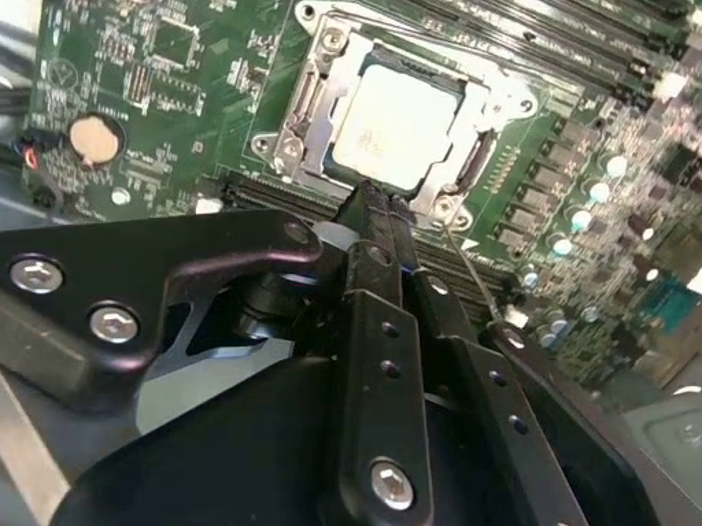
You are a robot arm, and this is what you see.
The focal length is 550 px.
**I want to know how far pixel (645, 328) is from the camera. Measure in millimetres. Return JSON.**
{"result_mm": 271}

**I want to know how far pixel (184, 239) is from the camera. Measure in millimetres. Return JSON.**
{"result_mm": 90}

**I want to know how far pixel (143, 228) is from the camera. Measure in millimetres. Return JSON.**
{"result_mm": 87}

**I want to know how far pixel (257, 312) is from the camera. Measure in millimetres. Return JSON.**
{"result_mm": 107}

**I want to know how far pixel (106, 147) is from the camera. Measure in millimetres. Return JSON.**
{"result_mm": 224}

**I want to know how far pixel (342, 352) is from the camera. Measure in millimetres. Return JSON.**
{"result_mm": 86}

